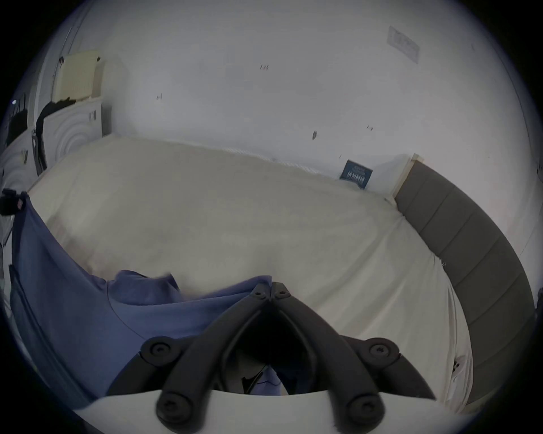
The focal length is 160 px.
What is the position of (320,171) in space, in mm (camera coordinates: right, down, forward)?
(277, -260, 853)

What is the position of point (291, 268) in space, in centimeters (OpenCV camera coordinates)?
(3.7, 9.5, 29.1)

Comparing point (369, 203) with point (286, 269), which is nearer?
point (286, 269)

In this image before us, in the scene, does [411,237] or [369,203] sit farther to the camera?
[369,203]

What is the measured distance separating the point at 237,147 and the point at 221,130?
0.453 ft

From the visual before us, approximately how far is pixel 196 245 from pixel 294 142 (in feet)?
2.384

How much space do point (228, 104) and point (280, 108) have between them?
279 millimetres

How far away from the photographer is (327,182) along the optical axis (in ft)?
2.319

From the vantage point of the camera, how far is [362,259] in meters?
0.344

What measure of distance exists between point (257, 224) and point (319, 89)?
2.422ft

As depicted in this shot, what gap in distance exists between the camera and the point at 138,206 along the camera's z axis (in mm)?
303

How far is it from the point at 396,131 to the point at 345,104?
341 mm

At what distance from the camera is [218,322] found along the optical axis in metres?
0.065

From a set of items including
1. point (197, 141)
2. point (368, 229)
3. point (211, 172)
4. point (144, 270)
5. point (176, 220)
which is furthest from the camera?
point (197, 141)

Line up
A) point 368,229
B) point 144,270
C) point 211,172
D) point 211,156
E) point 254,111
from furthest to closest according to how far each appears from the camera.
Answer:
1. point 254,111
2. point 211,156
3. point 211,172
4. point 368,229
5. point 144,270

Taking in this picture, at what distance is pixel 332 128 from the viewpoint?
711 millimetres

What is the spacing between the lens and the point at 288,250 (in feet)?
1.061

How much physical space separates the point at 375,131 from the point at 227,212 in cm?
85.9

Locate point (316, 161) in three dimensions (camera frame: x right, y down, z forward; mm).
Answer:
(247, -309, 828)

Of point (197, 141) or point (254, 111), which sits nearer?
point (254, 111)

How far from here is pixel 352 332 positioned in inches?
7.94

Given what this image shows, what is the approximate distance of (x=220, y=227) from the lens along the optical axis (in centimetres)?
32.9

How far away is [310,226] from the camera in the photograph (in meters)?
0.402
